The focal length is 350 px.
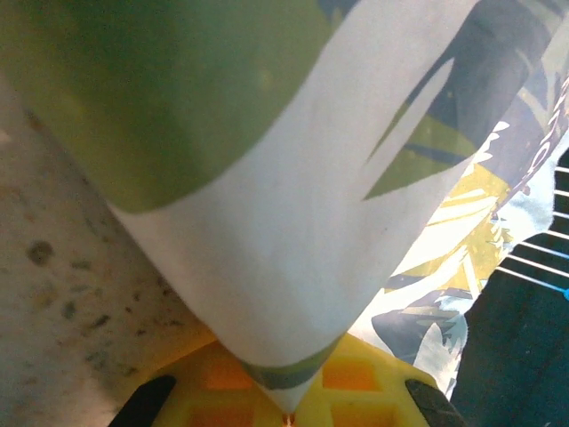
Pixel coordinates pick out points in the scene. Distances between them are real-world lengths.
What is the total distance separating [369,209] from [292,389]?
1.37 inches

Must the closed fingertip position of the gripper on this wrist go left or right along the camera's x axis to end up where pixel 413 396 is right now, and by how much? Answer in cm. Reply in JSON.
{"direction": "right", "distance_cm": 2.0}

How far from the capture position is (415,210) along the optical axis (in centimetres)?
7.2

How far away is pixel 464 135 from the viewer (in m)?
0.072

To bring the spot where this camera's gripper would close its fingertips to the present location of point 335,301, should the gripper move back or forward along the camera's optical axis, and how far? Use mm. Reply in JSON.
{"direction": "back", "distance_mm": 29}

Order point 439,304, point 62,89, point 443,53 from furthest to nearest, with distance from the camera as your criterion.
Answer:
point 439,304 > point 443,53 > point 62,89

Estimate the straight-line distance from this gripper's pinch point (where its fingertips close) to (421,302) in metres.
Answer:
0.086

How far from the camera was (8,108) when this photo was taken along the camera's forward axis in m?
0.043

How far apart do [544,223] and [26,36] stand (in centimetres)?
23.8

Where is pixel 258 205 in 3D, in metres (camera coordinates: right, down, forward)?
(-0.004, -0.001, 0.049)

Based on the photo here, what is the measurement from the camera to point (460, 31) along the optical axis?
0.065m

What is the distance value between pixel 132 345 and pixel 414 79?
74mm

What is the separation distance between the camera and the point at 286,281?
0.055 m

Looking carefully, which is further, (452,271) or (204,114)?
(452,271)

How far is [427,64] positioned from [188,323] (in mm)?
72

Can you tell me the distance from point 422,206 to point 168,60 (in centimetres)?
5.6

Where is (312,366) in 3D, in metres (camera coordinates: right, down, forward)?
(0.005, 0.029, 0.066)

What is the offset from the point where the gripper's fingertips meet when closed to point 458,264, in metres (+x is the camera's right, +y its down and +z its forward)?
(0.082, -0.010, 0.071)

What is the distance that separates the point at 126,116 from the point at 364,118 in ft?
0.116

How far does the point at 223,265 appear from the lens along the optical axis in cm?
5.1

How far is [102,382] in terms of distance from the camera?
0.066 m

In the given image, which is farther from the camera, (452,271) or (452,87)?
(452,271)

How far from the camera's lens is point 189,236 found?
4.8 cm

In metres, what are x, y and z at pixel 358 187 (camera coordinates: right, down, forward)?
(0.013, -0.005, 0.061)

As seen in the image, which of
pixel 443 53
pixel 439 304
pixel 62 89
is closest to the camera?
pixel 62 89

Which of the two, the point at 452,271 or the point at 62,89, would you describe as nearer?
the point at 62,89

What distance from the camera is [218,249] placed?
0.050 m
